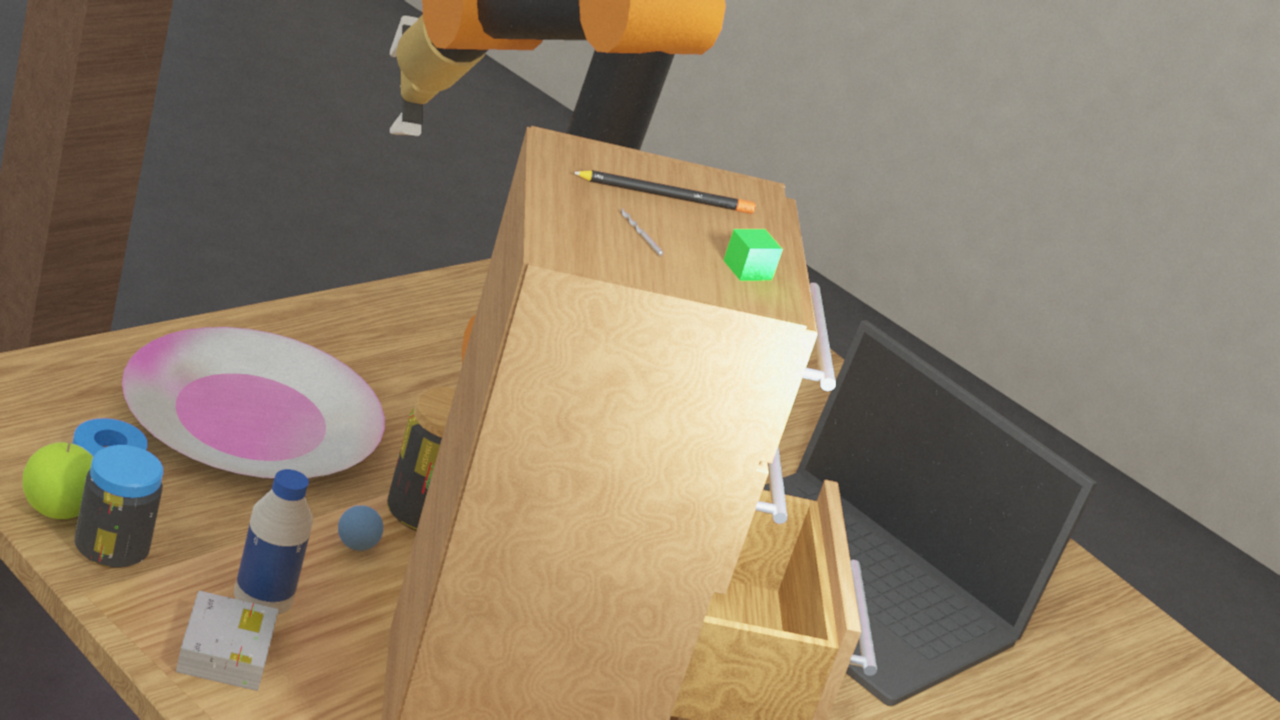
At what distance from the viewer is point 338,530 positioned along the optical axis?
2.45 metres

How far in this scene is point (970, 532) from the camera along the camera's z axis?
8.630 feet

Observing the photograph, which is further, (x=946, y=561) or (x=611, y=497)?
(x=946, y=561)

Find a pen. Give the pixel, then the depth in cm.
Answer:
[668,191], 206.6 cm

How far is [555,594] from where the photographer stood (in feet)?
6.81

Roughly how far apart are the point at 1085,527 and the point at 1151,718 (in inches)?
83.81

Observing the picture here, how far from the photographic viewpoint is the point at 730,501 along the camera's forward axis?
203.4 centimetres

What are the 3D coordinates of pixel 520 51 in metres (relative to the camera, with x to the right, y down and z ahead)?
(-0.256, -0.662, 5.625)

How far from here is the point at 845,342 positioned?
16.490 feet

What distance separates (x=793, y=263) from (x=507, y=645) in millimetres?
384

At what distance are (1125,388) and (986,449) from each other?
2.30 meters

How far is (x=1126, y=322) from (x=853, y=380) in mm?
2209

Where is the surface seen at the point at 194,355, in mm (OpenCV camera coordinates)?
(-450, -5, 2647)

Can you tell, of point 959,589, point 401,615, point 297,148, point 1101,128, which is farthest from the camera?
point 297,148

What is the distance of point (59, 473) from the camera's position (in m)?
2.35

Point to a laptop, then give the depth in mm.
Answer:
[936,514], 2655 mm

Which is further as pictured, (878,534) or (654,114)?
(654,114)

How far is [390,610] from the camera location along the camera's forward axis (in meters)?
2.40

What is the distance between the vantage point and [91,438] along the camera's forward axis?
2469mm
